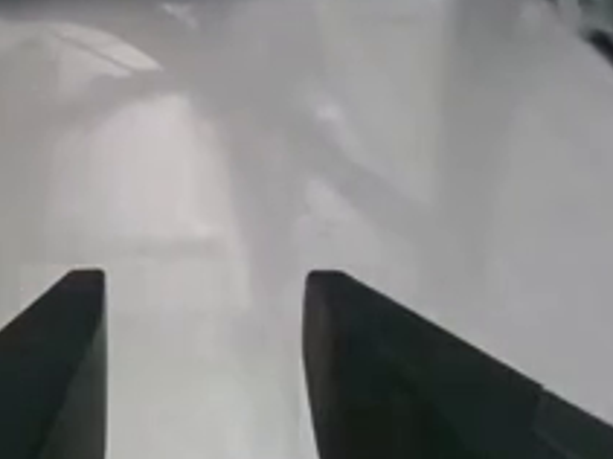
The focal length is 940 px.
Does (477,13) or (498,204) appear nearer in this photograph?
(498,204)

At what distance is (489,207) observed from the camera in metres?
0.367

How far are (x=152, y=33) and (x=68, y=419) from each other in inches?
16.65

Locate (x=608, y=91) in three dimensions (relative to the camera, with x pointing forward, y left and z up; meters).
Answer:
(0.438, -0.128, 0.061)

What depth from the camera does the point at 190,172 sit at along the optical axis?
0.377 metres

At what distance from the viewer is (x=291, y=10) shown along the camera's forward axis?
19.75 inches

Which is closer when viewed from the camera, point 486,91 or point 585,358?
point 585,358

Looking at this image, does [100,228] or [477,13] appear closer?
[100,228]

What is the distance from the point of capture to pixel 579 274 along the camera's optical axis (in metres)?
0.339

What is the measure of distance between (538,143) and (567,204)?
42 mm

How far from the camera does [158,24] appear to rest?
19.15 inches

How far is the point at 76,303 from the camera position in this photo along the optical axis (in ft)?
0.310

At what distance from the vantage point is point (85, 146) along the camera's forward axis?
390 millimetres

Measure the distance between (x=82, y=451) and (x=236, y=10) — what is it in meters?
0.440

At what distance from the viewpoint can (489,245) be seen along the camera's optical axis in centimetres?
35.0

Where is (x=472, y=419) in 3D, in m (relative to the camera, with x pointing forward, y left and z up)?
(0.074, -0.012, -0.014)

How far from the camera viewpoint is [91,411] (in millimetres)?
87

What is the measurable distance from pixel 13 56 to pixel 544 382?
0.976ft

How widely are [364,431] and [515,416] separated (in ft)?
0.060

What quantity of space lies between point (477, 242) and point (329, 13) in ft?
0.644

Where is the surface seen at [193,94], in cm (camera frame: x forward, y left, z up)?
(42.7, 5.3, 6.2)
